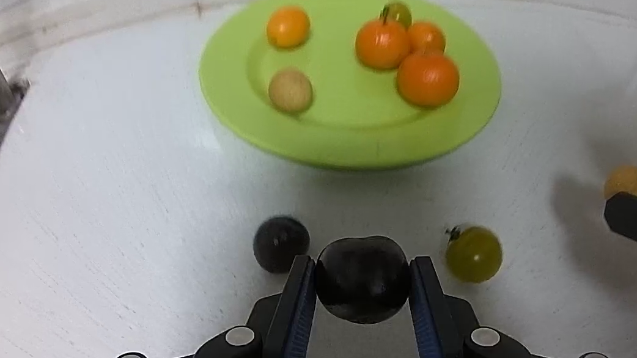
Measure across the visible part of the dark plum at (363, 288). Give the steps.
Actual size ≈ 2.6 cm
Endpoints: (363, 237), (363, 323)
Size in the image = 323 - 237 = 86 px
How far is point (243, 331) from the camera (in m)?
0.078
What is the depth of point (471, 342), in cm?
7.4
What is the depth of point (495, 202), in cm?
21.0
